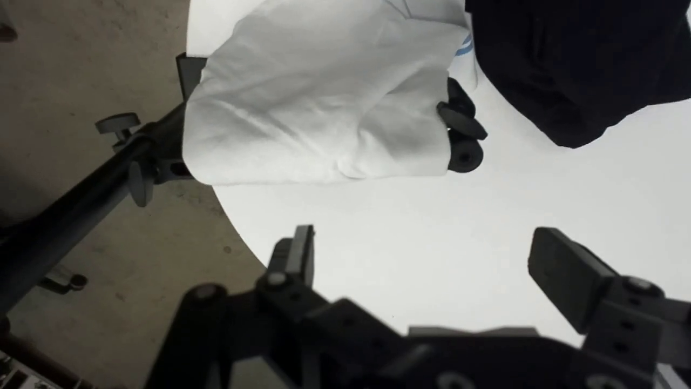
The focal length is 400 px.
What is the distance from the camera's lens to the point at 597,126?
0.454 metres

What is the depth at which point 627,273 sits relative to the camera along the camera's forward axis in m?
0.602

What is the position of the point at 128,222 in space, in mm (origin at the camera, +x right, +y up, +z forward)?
(-854, -110, 1562)

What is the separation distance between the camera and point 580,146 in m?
0.485

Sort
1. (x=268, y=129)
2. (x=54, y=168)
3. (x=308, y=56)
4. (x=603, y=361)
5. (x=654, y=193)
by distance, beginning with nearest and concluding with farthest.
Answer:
(x=603, y=361) → (x=268, y=129) → (x=308, y=56) → (x=654, y=193) → (x=54, y=168)

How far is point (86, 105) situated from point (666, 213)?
5.145ft

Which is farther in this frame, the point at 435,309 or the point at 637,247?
the point at 435,309

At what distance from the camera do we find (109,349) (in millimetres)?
2000

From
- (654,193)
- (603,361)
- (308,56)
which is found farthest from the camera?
(654,193)

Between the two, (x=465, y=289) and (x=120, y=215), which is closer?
(x=465, y=289)

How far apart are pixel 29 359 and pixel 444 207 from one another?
7.783 ft

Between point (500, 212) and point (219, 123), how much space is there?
43.4 centimetres

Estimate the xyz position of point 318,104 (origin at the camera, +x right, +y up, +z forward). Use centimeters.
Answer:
(-1.9, 6.3, 27.5)

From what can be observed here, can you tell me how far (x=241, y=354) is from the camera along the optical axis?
11.4cm

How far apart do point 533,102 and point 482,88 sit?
2.48 inches

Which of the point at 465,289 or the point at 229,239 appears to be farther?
the point at 229,239

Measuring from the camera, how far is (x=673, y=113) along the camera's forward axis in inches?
18.66

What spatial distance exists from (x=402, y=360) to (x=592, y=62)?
0.442m

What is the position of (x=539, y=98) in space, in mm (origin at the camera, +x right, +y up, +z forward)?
(228, 113, 466)

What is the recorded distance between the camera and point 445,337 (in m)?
0.098

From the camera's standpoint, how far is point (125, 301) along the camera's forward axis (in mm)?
1802

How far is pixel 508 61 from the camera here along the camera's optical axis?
1.465 ft

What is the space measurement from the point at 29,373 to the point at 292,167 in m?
2.367
